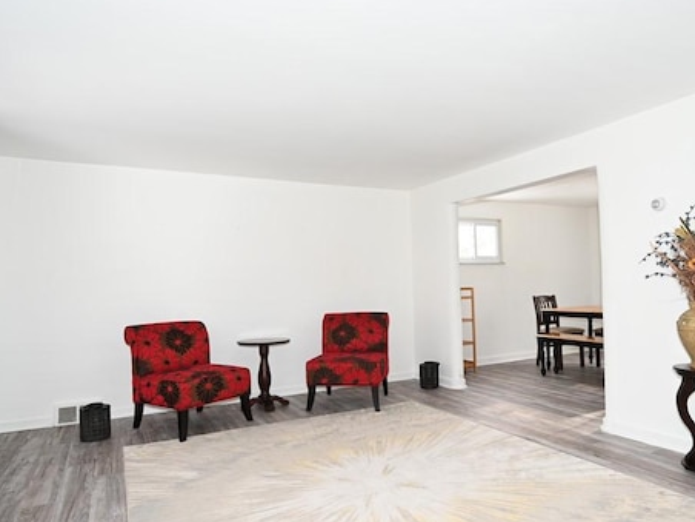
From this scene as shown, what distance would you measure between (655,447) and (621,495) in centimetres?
103

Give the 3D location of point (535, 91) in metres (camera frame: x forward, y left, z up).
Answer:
(3.24, -1.19, 1.07)

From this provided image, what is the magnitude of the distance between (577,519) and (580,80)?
2.43 metres

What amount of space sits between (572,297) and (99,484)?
718 cm

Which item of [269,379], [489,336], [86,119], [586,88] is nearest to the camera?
[586,88]

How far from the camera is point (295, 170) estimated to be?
542cm

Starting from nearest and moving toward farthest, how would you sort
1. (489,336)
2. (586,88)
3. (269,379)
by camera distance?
1. (586,88)
2. (269,379)
3. (489,336)

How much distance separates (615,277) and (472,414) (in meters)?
1.71

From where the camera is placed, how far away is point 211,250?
557 cm

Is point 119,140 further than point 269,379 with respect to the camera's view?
No

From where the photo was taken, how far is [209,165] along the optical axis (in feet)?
17.1

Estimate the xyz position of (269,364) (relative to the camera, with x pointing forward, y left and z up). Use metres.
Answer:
(5.76, 0.83, -1.12)

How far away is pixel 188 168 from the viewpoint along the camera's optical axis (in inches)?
210

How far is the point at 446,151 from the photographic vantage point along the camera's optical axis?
185 inches

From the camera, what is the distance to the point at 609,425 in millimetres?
3863

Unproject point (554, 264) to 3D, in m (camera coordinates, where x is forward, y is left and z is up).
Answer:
(8.15, -3.32, -0.05)

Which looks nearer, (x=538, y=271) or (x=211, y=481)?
(x=211, y=481)

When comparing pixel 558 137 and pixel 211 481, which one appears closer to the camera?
pixel 211 481

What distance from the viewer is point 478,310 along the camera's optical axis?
7.45 metres

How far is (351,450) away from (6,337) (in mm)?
3232

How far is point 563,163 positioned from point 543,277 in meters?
4.07

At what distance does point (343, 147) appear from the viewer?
4543mm

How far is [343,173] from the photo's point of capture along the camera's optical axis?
18.3ft
